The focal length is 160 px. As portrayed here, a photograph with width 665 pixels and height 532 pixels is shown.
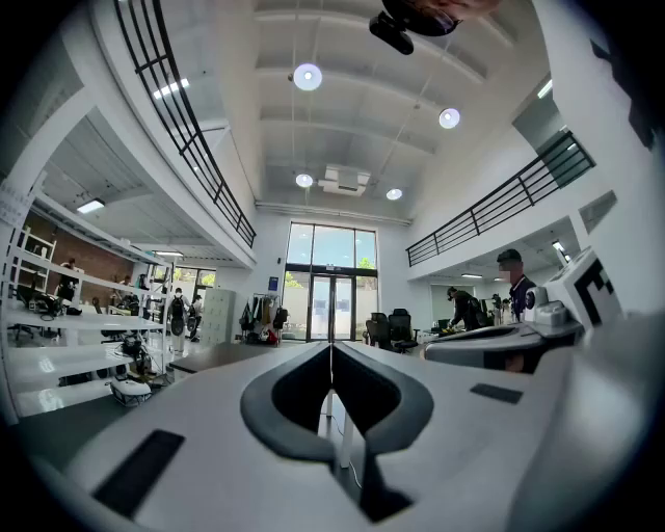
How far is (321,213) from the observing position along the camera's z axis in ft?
20.317

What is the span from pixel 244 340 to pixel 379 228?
6.893m

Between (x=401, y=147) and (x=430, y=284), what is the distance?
576.8 centimetres

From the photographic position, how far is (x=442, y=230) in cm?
469.2

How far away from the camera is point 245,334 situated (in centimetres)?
457.3

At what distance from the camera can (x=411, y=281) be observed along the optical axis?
6299 millimetres

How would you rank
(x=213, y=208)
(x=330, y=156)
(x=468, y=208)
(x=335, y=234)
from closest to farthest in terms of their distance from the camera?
(x=213, y=208)
(x=468, y=208)
(x=330, y=156)
(x=335, y=234)

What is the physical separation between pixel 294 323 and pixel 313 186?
216.34 inches

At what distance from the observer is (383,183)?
598.0cm

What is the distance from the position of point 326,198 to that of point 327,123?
295.0 centimetres

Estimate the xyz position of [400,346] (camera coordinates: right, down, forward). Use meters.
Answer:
(1.342, 1.587, 2.730)

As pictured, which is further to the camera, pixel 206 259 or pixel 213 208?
pixel 206 259

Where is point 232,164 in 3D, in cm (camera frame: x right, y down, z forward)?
(-281.0, -285.5, 351.8)

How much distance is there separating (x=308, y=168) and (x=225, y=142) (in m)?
3.112

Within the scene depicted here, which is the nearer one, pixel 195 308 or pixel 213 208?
pixel 213 208

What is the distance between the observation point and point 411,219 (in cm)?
643.9

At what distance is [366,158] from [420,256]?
168.88 inches

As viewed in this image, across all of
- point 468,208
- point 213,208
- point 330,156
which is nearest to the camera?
point 213,208

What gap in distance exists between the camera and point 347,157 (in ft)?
16.312

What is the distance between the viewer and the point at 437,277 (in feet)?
21.294

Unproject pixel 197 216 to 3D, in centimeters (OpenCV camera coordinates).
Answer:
(-227.9, -83.8, 211.9)

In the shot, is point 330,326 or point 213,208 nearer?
point 213,208

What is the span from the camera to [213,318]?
426.2 cm
